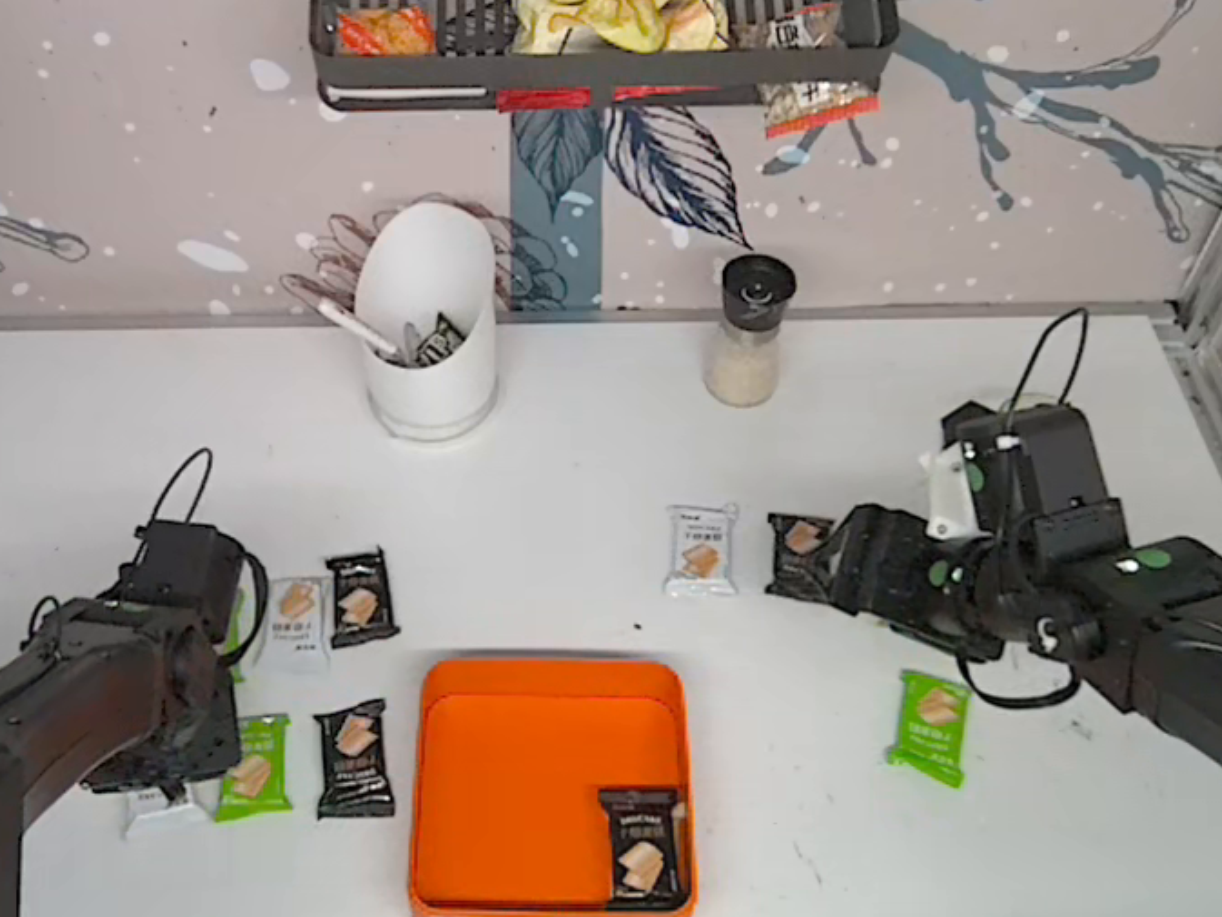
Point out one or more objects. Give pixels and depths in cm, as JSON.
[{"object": "white drycake cookie packet", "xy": [705, 534], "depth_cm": 105.5}, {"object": "white utensil holder", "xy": [427, 275], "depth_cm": 108.6}, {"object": "black hanging wire basket", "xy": [407, 6], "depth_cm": 95.4}, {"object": "glass spice jar black lid", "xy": [745, 360], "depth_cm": 113.4}]
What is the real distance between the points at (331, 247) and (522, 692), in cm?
48.1
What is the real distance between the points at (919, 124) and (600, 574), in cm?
48.8
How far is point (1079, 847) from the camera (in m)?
0.896
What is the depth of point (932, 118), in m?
1.138
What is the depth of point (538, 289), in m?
1.260
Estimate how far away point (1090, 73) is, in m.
1.114
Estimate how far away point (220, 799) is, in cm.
92.1
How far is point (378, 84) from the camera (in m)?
0.913
